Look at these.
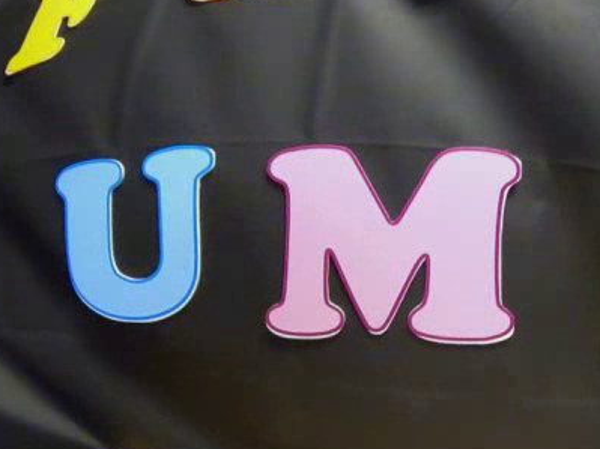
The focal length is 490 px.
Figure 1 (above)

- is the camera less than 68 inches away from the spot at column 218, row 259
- yes
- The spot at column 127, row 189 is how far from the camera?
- The spot at column 127, row 189 sits about 31.7 inches away.
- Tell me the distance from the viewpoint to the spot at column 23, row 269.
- Approximately 33.9 inches.
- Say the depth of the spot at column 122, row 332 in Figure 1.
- That's 31.6 inches.
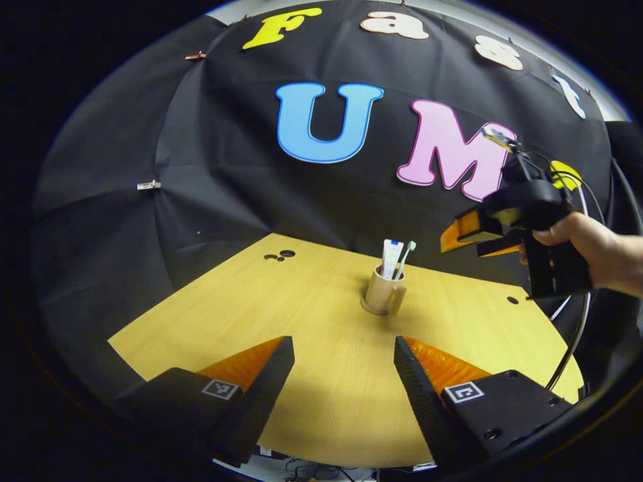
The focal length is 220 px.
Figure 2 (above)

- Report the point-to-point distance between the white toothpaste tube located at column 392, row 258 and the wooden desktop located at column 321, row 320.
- My estimate is 8.6 inches.
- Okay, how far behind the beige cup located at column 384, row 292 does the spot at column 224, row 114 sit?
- Around 6.2 inches, I think.
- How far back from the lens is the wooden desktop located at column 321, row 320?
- Maybe 16.7 inches.
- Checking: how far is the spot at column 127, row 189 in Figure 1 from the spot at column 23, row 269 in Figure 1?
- Roughly 12.0 inches in a straight line.
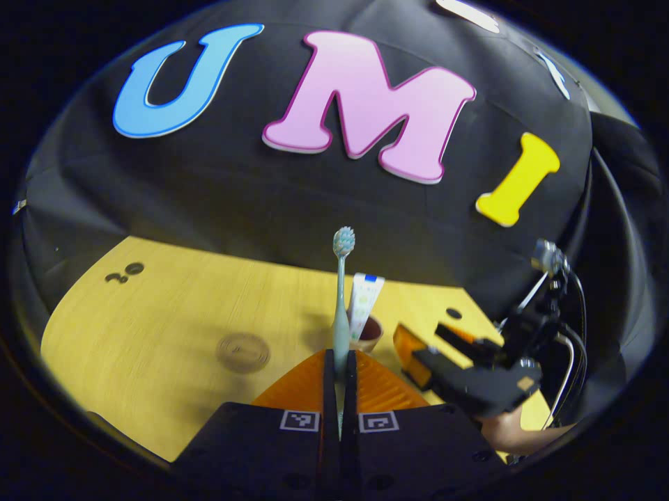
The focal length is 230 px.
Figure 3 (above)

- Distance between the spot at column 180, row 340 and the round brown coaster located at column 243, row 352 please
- roughly 4.5 inches
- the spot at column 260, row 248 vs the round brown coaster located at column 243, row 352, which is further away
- That's the spot at column 260, row 248.
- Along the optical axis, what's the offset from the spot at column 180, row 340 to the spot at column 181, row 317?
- Something like 1.7 inches.
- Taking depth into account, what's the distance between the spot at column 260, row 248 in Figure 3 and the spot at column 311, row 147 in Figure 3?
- It comes to 11.3 inches.
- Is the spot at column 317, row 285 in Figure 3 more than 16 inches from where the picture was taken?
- yes
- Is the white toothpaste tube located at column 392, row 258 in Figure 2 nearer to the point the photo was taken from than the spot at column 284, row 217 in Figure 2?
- yes
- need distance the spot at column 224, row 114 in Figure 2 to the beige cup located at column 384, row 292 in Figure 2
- It comes to 33.5 inches.
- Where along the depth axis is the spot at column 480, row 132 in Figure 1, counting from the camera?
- 25.7 inches or so.
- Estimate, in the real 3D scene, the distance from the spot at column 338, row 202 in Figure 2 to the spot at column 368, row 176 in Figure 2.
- Around 5.5 inches, point to point.
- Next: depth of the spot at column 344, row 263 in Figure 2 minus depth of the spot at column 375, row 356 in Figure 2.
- Roughly 14.2 inches farther from the camera.
